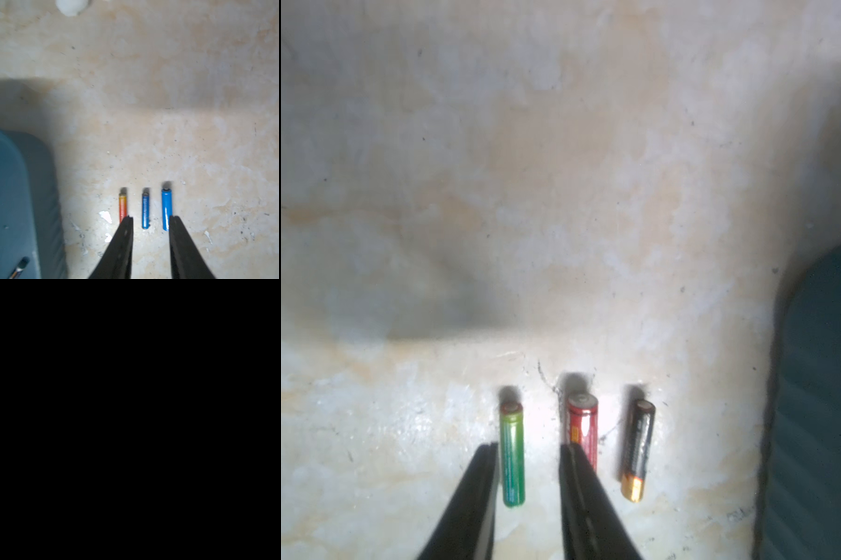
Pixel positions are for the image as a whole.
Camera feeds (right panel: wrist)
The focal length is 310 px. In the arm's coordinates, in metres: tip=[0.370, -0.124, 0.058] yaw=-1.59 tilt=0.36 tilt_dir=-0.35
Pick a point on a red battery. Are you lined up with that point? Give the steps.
Red battery: at (583, 419)
Spot straight below the gripper: (525, 390)
Error right in the image ≈ 0.022 m
Error up in the image ≈ -0.007 m
Image right, in the arm's axes = (cos(yaw), sin(yaw)) = (cos(-1.59), sin(-1.59)) = (-0.019, -1.000)
Image up, in the arm's axes = (-sin(yaw), cos(yaw)) = (1.000, -0.019)
Move = error right × image right + error up × image up = 0.022 × (-0.019, -1.000) + (-0.007) × (1.000, -0.019) = (-0.007, -0.022) m
New position = tip + move = (0.370, -0.124) + (-0.007, -0.022) = (0.363, -0.146) m
Distance to move = √((-0.007)² + (-0.022)²) = 0.023 m
Lined up (within 0.02 m)? 0.023 ≥ 0.02, so no
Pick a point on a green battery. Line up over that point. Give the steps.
Green battery: at (512, 456)
Spot straight below the gripper: (525, 390)
Error right in the image ≈ -0.007 m
Error up in the image ≈ -0.023 m
Image right, in the arm's axes = (cos(yaw), sin(yaw)) = (cos(-1.59), sin(-1.59)) = (-0.019, -1.000)
Image up, in the arm's axes = (-sin(yaw), cos(yaw)) = (1.000, -0.019)
Move = error right × image right + error up × image up = -0.007 × (-0.019, -1.000) + (-0.023) × (1.000, -0.019) = (-0.023, 0.007) m
New position = tip + move = (0.370, -0.124) + (-0.023, 0.007) = (0.347, -0.117) m
Distance to move = √((-0.023)² + 0.007²) = 0.024 m
Lined up already (within 0.02 m)? 0.024 ≥ 0.02, so no
